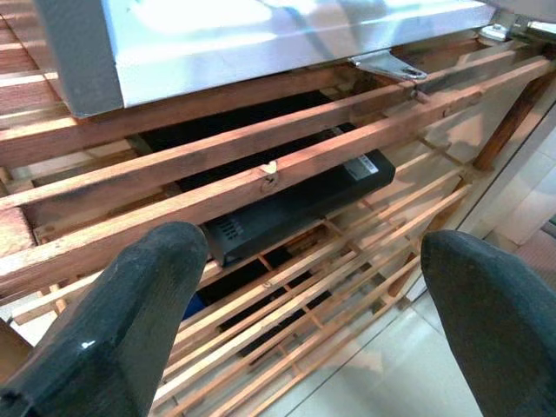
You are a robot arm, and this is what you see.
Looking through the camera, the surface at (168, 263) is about 8 centimeters away.
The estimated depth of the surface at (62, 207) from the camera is 15 centimeters.
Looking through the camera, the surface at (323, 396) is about 74 centimeters away.
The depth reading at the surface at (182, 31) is 16 centimeters.
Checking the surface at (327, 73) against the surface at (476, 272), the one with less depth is the surface at (476, 272).
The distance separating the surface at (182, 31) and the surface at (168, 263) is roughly 13 centimeters.
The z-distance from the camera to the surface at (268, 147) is 21 centimeters.
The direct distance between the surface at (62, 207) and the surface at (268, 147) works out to 11 centimeters.
